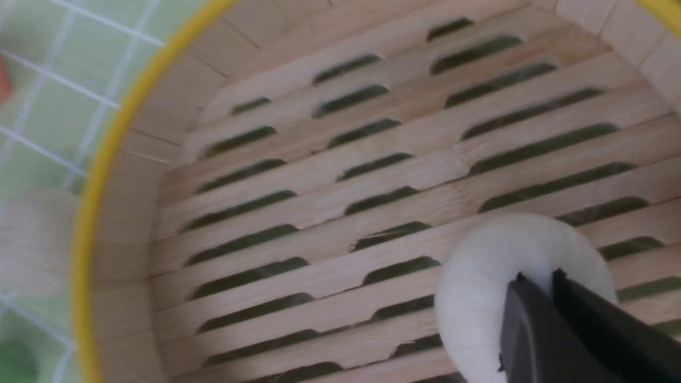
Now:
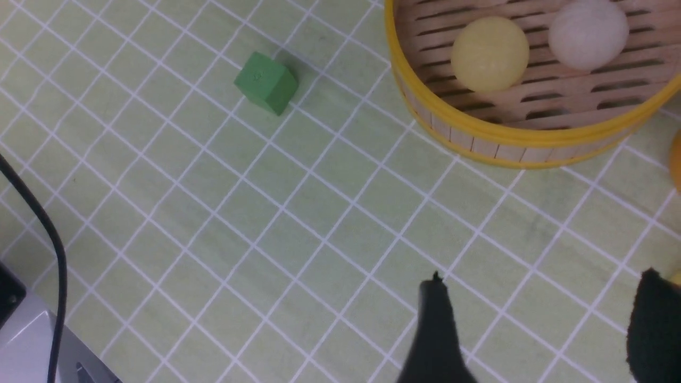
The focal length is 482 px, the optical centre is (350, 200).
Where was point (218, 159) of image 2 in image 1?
out of view
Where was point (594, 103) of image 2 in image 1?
out of view
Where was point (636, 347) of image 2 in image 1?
on the gripper
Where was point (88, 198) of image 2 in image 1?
out of view
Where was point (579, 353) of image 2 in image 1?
out of view
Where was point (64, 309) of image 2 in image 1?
out of view
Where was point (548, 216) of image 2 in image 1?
out of view
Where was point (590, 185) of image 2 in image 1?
out of view
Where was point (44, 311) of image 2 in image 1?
out of view
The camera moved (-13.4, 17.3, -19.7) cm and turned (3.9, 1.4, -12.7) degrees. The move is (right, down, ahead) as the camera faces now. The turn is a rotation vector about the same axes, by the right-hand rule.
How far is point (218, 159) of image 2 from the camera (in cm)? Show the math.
Match in image 1: out of view, so can't triangulate
Depth by eye ~ 43.5 cm
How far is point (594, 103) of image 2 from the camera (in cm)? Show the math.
Match in image 1: out of view, so can't triangulate
Depth by eye ~ 35.3 cm
